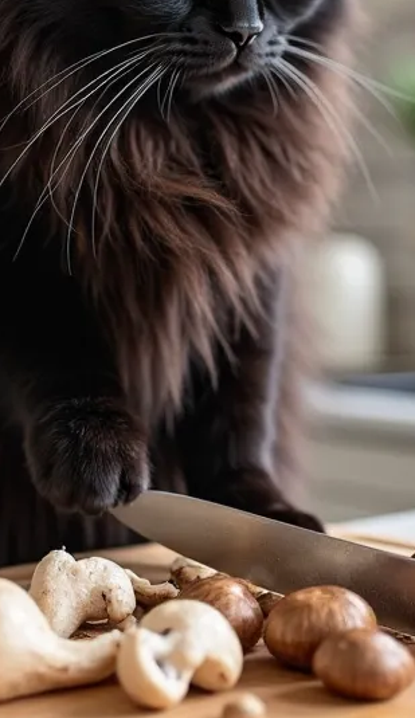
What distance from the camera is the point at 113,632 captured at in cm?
70

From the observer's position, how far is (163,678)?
64cm

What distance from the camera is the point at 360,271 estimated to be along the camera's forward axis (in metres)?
2.85

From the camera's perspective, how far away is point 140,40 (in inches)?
37.1

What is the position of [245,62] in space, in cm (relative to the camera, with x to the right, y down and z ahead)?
(3, -22, 97)

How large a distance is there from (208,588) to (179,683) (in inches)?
4.7

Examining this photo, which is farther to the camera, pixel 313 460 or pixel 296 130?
pixel 313 460

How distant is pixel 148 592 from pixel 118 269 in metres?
0.30

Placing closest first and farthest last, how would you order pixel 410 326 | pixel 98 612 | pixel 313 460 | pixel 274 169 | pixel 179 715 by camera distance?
pixel 179 715, pixel 98 612, pixel 274 169, pixel 313 460, pixel 410 326

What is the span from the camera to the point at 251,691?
685 millimetres

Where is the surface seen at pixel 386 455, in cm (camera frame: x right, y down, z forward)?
(29, 16, 217)

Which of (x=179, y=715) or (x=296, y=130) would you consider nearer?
(x=179, y=715)

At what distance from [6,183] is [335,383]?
5.09 ft

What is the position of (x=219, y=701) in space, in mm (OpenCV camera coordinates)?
(6, 169, 659)

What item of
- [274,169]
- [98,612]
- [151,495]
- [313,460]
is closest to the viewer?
[98,612]

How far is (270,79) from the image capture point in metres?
1.06

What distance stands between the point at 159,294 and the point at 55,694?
452 mm

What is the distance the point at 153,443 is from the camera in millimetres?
1136

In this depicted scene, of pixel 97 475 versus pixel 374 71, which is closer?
pixel 97 475

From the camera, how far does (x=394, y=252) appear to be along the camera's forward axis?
303 cm

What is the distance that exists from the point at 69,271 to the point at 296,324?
380 mm

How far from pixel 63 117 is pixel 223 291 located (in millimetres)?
207

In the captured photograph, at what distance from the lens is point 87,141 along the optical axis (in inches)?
40.1
